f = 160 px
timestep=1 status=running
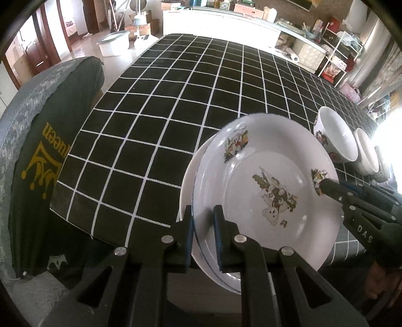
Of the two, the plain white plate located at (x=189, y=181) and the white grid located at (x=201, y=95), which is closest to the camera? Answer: the plain white plate
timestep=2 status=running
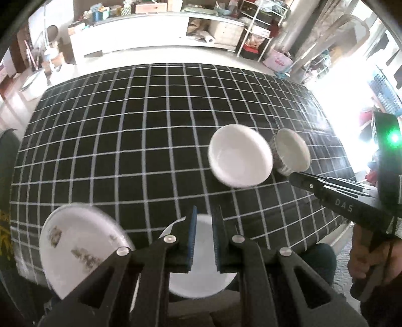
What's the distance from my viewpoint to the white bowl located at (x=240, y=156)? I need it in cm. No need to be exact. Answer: 29 centimetres
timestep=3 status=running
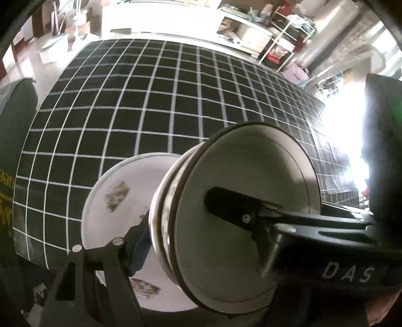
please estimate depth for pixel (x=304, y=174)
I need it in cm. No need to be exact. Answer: 12 centimetres
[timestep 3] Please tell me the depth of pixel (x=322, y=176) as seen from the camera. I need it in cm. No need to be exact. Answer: 31 centimetres
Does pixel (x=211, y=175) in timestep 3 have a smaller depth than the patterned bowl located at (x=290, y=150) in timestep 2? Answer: yes
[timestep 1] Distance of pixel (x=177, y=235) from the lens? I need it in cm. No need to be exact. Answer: 8 centimetres
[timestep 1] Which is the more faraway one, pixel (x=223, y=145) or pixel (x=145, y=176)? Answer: pixel (x=145, y=176)
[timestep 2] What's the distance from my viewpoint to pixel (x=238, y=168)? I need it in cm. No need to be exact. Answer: 29 centimetres
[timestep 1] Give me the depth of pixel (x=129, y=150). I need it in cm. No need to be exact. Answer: 19 centimetres
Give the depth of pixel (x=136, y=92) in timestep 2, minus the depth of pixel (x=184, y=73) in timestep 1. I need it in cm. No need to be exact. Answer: 6 centimetres
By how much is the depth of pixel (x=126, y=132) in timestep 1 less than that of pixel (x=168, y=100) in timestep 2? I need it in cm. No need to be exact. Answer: 14 centimetres
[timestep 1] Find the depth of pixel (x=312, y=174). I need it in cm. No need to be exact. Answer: 16 centimetres
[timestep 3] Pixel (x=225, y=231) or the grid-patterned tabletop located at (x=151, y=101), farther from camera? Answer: the grid-patterned tabletop located at (x=151, y=101)
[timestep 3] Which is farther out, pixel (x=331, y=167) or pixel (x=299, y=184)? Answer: pixel (x=331, y=167)
